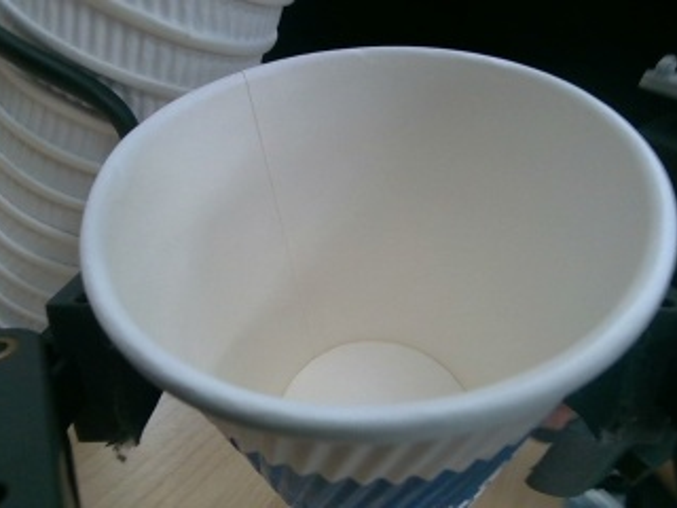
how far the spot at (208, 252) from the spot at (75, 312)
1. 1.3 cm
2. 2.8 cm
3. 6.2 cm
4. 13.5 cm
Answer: 2. 2.8 cm
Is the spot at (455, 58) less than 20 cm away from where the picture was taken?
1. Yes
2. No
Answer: 1. Yes
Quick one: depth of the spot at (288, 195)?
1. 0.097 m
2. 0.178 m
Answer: 1. 0.097 m
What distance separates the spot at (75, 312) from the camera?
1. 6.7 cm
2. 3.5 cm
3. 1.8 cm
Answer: 1. 6.7 cm
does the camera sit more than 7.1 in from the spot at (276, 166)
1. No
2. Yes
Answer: 1. No
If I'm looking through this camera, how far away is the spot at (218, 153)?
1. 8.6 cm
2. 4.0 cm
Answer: 1. 8.6 cm
